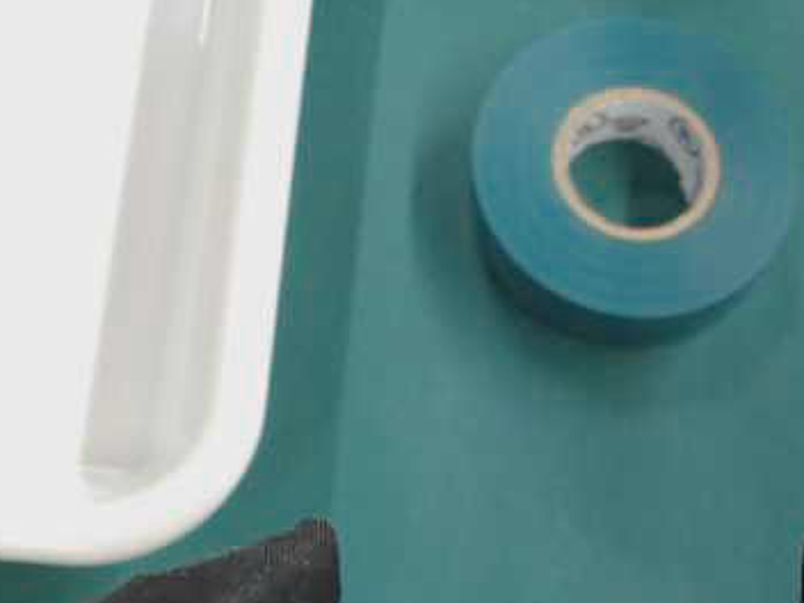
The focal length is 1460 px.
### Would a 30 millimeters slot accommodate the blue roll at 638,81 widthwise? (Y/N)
N.

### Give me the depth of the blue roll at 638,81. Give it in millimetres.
324 millimeters.

